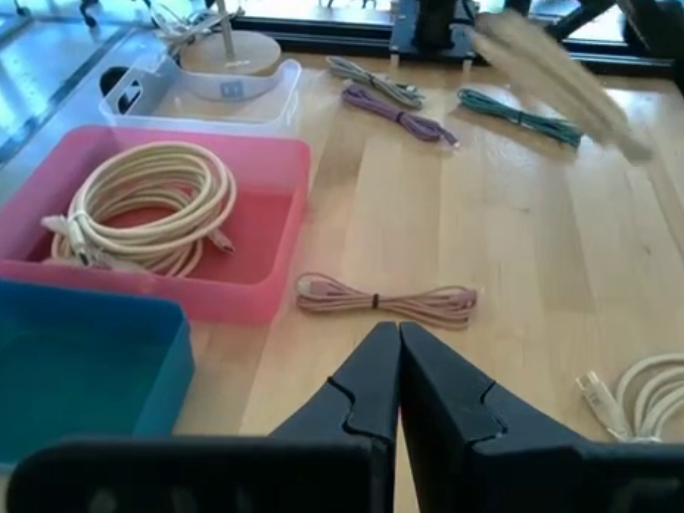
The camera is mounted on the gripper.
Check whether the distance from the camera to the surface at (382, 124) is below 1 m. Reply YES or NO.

YES.

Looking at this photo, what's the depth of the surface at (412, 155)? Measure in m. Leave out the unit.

0.570

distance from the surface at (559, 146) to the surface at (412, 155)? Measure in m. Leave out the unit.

0.183

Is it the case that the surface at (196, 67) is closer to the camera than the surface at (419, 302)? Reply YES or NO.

NO.

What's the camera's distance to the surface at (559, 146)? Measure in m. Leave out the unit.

0.578

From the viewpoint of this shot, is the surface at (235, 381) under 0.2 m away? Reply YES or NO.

NO.

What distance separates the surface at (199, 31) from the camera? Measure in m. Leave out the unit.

0.679

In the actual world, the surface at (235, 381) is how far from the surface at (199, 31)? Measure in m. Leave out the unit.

0.526

